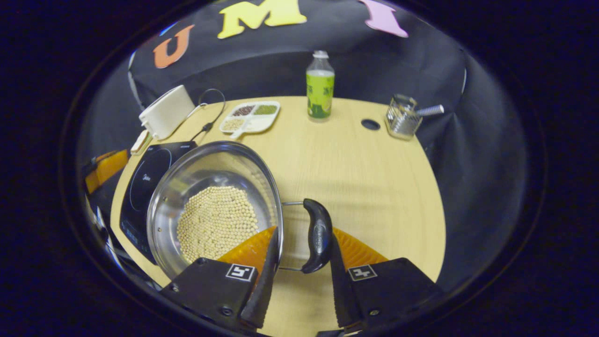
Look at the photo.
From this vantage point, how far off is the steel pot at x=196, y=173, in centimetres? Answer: 21.9 centimetres
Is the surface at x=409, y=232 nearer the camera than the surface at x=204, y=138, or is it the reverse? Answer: The surface at x=409, y=232
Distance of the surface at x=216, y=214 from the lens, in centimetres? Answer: 20.5 centimetres
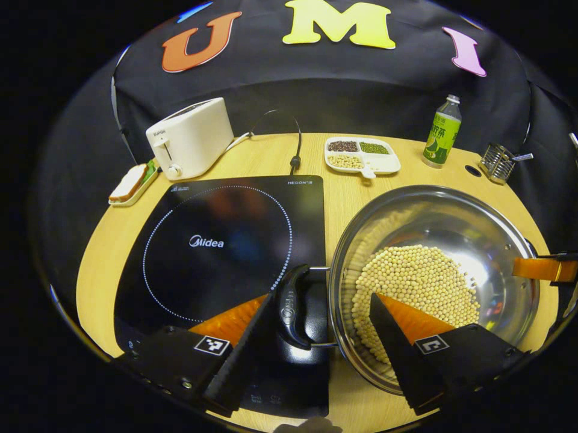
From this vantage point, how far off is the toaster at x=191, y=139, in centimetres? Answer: 33.6 centimetres
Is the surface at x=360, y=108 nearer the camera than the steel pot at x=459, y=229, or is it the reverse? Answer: The steel pot at x=459, y=229
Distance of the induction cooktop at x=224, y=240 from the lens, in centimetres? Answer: 21.2 centimetres
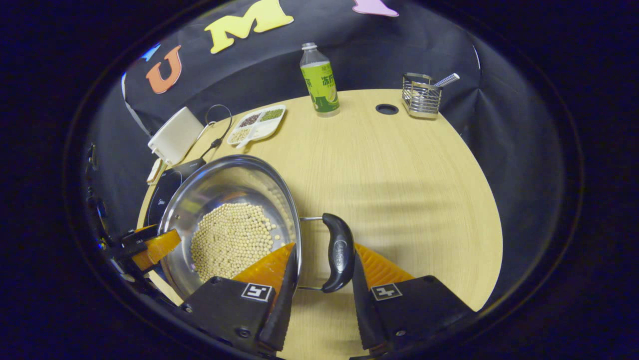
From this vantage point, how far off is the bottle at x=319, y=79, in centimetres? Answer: 25.9 centimetres
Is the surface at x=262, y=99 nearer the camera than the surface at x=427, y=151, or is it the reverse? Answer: The surface at x=427, y=151
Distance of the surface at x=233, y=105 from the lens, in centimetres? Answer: 55.5 centimetres
